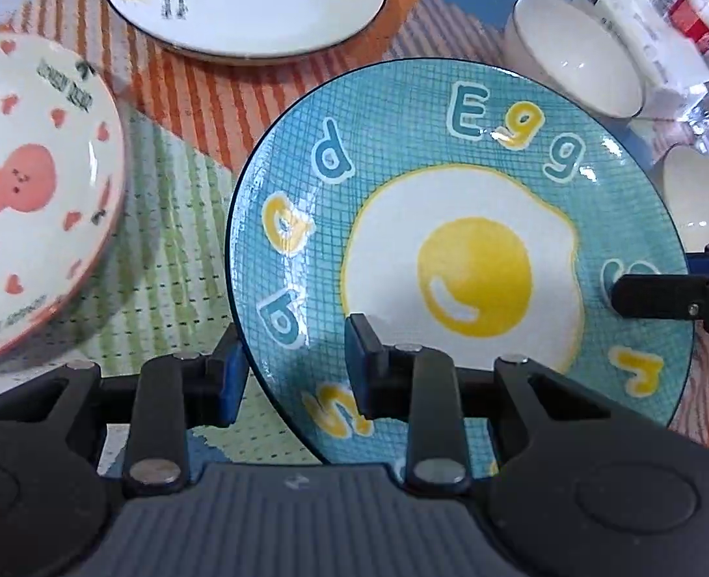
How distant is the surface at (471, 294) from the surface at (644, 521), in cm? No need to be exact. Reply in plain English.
It comes to 14 cm.

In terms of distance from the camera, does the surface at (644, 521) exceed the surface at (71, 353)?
no

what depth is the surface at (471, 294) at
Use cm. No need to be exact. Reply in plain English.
Close to 19 cm.

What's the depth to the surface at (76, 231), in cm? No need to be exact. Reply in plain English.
Maybe 20 cm.

